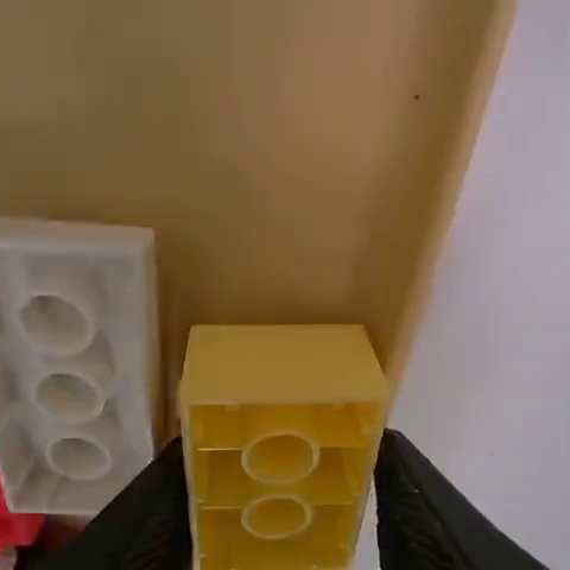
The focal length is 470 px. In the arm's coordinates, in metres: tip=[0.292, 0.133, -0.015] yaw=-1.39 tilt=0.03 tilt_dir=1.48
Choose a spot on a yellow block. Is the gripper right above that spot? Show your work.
Yellow block: pixel (287, 367)
Where the gripper would land: (287, 457)
Offset right in the image: about 0.000 m
Offset up in the image: about 0.029 m
Image right, in the arm's axes = (cos(yaw), sin(yaw)) = (cos(-1.39), sin(-1.39)) = (0.180, -0.984)
Image up, in the arm's axes = (-sin(yaw), cos(yaw)) = (0.984, 0.180)
Move = offset right * image right + offset up * image up = 0.000 * (0.180, -0.984) + 0.029 * (0.984, 0.180) = (0.029, 0.005) m
New position = tip + move = (0.292, 0.133) + (0.029, 0.005) = (0.321, 0.138) m
Distance to move = sqrt(0.029^2 + 0.005^2) = 0.029 m
Lined up (within 0.02 m)? 0.029 >= 0.02, so no
